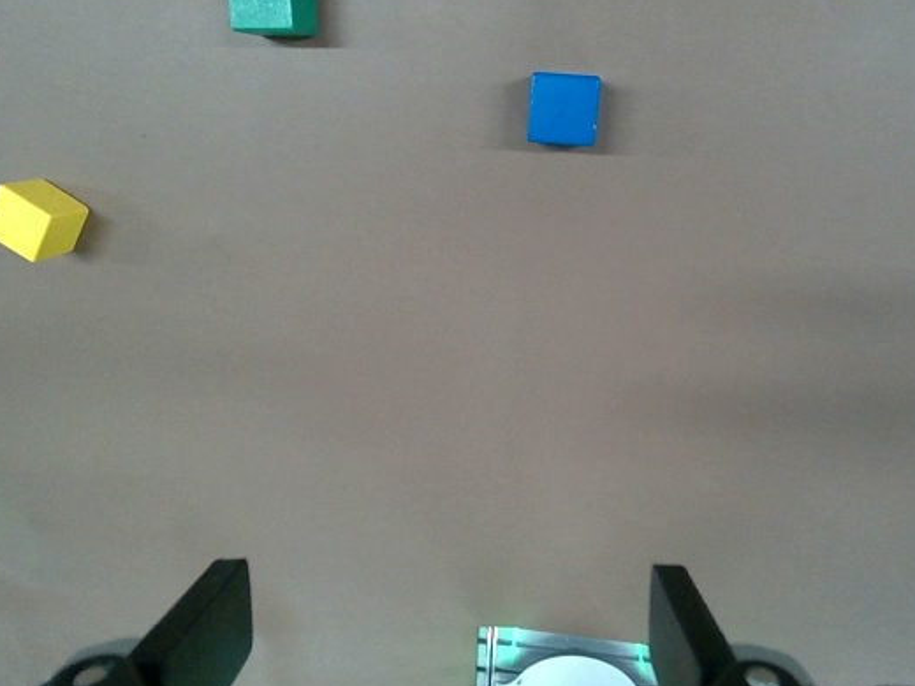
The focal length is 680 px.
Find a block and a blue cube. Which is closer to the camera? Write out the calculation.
Block: at (34, 218), depth ~ 57.0 cm
Blue cube: at (562, 99), depth ~ 49.9 cm
Comparison: 49.9 < 57.0
Closer: blue cube
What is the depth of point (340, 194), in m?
0.59
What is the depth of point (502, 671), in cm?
73.7
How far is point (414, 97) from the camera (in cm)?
55.5
